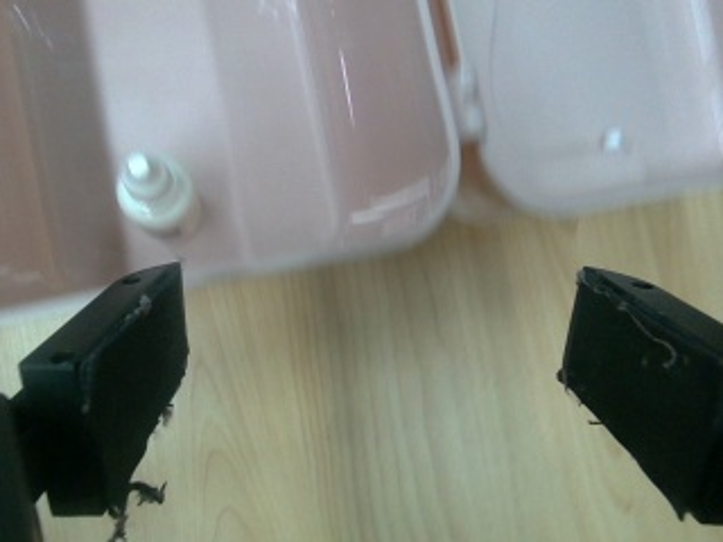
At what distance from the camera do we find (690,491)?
0.071 meters

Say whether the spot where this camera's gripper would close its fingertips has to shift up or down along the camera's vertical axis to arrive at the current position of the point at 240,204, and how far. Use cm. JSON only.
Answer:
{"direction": "up", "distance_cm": 4.0}

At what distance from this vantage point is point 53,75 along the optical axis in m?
0.227

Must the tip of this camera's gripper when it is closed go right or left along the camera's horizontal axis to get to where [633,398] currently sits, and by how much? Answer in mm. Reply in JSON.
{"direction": "right", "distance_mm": 43}

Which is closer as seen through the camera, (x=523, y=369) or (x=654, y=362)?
(x=654, y=362)

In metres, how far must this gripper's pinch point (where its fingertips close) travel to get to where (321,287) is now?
0.147

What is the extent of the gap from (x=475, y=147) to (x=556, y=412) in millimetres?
159

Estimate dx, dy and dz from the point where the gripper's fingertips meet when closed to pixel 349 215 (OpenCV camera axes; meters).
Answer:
(-0.008, -0.036, 0.149)

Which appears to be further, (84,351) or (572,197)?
(572,197)

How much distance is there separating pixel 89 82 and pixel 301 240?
0.131 m

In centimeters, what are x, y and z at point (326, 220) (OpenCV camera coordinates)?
(-1.9, -2.7, 25.9)

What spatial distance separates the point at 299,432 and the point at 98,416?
0.655 feet

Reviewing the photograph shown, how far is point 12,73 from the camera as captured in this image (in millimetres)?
222

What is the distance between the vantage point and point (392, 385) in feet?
0.873

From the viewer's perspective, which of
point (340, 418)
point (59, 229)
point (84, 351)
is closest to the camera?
point (84, 351)

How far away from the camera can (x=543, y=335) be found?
0.291m

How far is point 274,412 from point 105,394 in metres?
0.193

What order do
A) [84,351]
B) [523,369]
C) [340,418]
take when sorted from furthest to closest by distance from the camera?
[523,369] → [340,418] → [84,351]

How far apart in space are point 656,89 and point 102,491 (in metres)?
0.363

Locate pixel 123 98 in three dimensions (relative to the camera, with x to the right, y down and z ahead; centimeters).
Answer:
(-11.9, -8.6, 23.5)

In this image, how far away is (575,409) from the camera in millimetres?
295

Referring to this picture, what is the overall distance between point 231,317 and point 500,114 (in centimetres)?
19.1

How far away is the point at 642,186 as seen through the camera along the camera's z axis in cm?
31.2

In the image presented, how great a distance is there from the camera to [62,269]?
0.738ft

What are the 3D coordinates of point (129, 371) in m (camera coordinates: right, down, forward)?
(-0.035, 0.015, 0.071)

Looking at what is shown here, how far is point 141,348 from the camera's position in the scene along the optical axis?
2.94 inches

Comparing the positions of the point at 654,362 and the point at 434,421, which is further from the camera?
the point at 434,421
